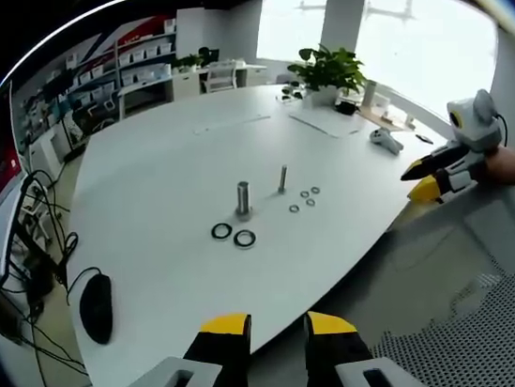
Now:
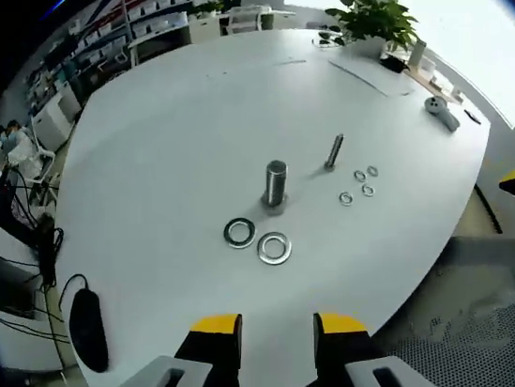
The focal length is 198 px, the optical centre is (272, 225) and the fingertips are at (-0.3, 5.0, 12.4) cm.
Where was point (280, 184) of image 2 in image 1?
[245, 194]
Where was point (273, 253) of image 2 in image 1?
[244, 242]
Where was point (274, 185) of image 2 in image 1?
[242, 196]
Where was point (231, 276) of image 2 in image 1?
[215, 258]
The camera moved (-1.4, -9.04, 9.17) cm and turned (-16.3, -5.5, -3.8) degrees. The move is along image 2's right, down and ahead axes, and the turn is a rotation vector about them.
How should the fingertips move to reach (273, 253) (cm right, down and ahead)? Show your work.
Same point in image 1: (244, 242)
Lens distortion: small
With the camera's turn undone = (244, 242) rotated by (16.3, 5.5, 3.8) degrees = (264, 184)
Shift in y = 184 - 253 = -69 px
Pixels from centre = 184 - 225 = -41 px
Depth = (focal length * move down - pixels from centre * move ahead) / shift = (198 * (-9.04) - (-41) * 9.17) / (-69) = (-1789.92 - (-375.97)) / (-69) = -1413.95 / (-69) = 20.5 cm
Right of the camera = (x - centre x) * depth / focal length = (273 - 272) * 20.5 / 198 = 0.1 cm
Down from the camera = (y - centre y) * depth / focal length = (253 - 225) * 20.5 / 198 = 2.9 cm
Offset = (right, down, depth) - fingertips = (0.1, 2.9, 20.5) - (-0.3, 5.0, 12.4) = (0.4, -2.1, 8.1) cm
If I closed now, would that point be between the fingertips? no
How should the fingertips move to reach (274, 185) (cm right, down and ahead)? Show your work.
Same point in image 1: (242, 196)
Lens distortion: small
With the camera's turn undone = (242, 196) rotated by (16.3, 5.5, 3.8) degrees = (264, 133)
Shift in y = 133 - 185 = -52 px
Pixels from centre = 133 - 225 = -92 px
Depth = (focal length * move down - pixels from centre * move ahead) / shift = (198 * (-9.04) - (-92) * 9.17) / (-52) = (-1789.92 - (-843.64)) / (-52) = -946.28 / (-52) = 18.2 cm
Right of the camera = (x - centre x) * depth / focal length = (274 - 272) * 18.2 / 198 = 0.2 cm
Down from the camera = (y - centre y) * depth / focal length = (185 - 225) * 18.2 / 198 = -3.7 cm
Offset = (right, down, depth) - fingertips = (0.2, -3.7, 18.2) - (-0.3, 5.0, 12.4) = (0.5, -8.7, 5.8) cm
If I closed now, would that point be between the fingertips? no
